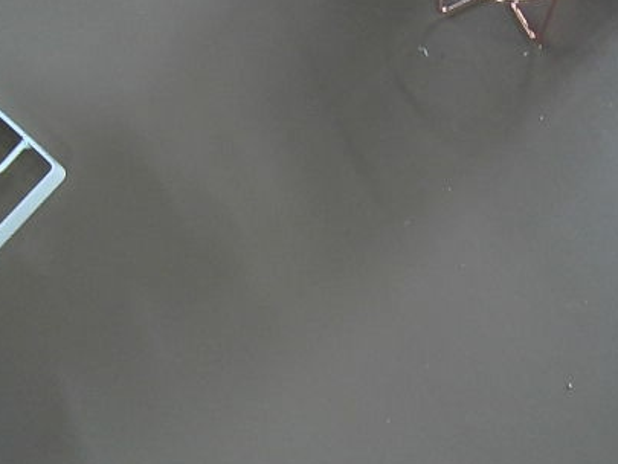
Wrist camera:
Would you say the surface at (x=515, y=328) sits under 28cm away from the camera? (yes/no) No.
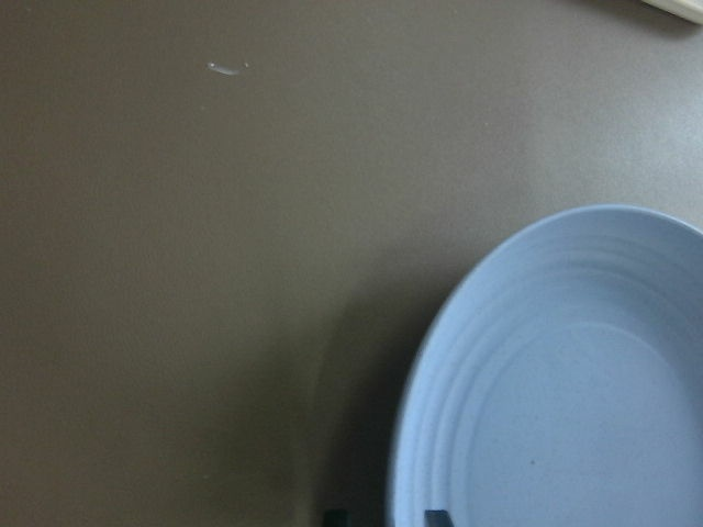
Would you say the surface at (x=59, y=295) sits under 25cm away from the camera? (yes/no) Yes.
